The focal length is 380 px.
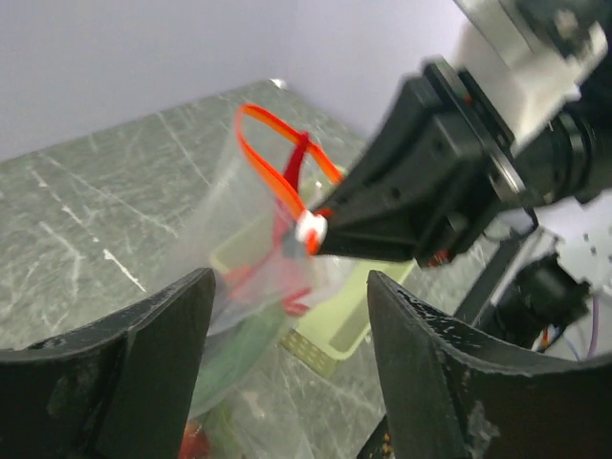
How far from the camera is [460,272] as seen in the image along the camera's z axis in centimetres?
63.7

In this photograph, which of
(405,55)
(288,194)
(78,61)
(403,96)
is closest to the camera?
(403,96)

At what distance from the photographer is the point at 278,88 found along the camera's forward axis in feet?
3.193

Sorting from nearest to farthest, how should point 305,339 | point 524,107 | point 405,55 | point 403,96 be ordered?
1. point 524,107
2. point 403,96
3. point 305,339
4. point 405,55

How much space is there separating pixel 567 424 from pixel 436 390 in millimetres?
37

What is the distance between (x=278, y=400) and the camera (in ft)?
1.440

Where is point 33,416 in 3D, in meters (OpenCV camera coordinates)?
(-0.038, 0.026, 0.053)

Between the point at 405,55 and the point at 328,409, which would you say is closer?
the point at 328,409

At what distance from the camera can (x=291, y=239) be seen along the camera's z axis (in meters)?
0.223

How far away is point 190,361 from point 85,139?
71.3 centimetres

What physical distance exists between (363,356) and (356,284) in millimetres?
116

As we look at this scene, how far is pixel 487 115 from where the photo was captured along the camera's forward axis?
16.1 centimetres

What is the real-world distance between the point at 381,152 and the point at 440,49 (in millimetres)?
659

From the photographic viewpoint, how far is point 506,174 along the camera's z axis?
14.9cm

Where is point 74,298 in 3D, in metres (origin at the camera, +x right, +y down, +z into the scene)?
(-0.298, 0.086, 0.478)

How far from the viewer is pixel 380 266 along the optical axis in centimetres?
60.6

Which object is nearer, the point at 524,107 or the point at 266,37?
the point at 524,107

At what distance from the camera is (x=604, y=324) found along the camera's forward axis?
2.106 feet

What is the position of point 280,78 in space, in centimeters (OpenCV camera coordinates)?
(-6.7, -42.1, 102.4)

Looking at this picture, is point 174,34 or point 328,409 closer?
point 328,409

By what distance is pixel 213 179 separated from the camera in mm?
684

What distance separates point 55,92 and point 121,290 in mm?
377

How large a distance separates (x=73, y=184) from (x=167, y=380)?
24.57 inches
